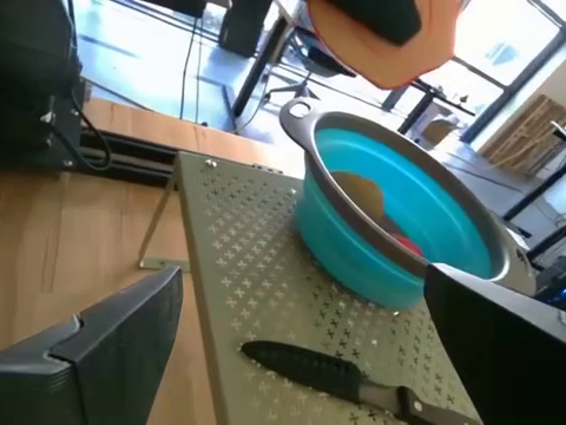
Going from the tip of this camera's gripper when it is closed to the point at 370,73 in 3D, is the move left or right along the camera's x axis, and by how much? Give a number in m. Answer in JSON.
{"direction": "right", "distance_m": 0.025}

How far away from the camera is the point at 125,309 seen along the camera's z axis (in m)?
0.073

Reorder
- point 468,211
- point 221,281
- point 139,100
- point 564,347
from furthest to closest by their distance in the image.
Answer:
point 139,100, point 468,211, point 221,281, point 564,347

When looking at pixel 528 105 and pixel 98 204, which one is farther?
pixel 528 105

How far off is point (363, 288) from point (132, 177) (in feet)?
1.137

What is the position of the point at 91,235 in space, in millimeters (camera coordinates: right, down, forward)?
(-208, 25, 407)

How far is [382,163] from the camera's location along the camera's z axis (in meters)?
0.390

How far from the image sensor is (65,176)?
1.469 feet

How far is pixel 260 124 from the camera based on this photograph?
2743 millimetres

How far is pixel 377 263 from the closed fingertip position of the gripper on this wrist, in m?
0.158

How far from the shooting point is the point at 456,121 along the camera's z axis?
4.402 meters

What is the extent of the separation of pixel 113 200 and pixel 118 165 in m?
0.052

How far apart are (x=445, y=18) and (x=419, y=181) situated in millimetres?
264

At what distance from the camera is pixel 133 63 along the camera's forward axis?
2516 millimetres

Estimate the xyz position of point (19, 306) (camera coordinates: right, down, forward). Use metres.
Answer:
(-0.228, 0.081, 0.322)

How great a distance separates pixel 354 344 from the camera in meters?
0.268

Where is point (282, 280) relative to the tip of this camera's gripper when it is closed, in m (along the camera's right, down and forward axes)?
(-0.009, 0.031, 0.171)

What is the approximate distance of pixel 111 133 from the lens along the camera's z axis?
0.519 metres

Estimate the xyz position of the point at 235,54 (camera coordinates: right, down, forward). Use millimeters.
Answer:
(-435, -1431, 3442)

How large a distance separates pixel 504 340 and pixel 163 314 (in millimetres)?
73

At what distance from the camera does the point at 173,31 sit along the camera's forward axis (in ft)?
10.624

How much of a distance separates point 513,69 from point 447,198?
5.170 meters

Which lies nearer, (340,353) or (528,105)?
(340,353)

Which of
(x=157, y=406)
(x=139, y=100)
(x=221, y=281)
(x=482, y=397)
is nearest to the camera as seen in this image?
(x=482, y=397)

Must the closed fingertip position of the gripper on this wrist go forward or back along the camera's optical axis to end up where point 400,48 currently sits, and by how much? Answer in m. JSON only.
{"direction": "forward", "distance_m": 0.033}

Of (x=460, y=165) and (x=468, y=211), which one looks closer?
(x=468, y=211)

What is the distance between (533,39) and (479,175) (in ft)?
5.300
